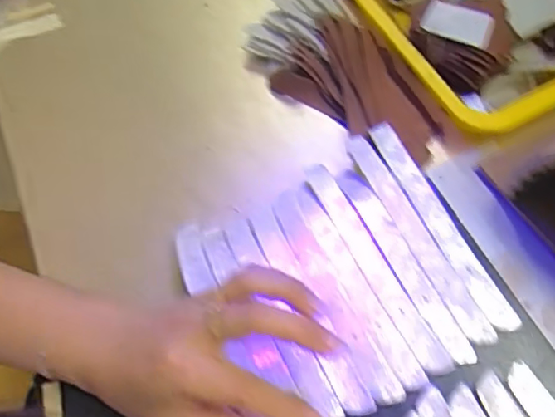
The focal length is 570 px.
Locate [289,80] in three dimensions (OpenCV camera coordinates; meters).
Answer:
(0.013, -0.122, 0.533)

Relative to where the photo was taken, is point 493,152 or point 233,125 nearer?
point 493,152

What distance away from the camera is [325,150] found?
495mm

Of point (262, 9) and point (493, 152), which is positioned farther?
point (262, 9)

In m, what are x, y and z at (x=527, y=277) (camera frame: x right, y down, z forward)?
(0.192, 0.053, 0.425)

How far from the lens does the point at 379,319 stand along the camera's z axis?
378 mm

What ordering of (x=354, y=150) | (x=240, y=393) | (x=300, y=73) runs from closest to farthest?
(x=240, y=393), (x=354, y=150), (x=300, y=73)

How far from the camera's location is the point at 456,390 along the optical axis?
1.152 feet

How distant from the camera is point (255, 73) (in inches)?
21.83

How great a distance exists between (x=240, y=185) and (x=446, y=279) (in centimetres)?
20.2

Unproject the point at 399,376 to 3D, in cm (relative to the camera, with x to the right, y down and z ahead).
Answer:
(7.7, 10.4, 36.1)

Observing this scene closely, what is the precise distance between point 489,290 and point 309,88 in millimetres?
251

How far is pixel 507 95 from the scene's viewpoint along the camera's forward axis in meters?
0.48

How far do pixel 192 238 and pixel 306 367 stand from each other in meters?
0.15

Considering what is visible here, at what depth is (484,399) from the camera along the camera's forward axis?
0.35 meters

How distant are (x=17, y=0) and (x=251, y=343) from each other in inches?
19.70

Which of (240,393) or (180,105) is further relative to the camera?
(180,105)

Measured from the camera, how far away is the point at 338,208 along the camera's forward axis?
0.42 m

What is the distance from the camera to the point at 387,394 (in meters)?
0.36

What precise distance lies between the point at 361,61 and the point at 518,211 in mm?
205

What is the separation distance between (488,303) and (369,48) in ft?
0.90

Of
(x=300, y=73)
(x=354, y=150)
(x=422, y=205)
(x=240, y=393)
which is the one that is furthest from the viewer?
(x=300, y=73)

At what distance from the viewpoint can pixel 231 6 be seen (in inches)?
23.44
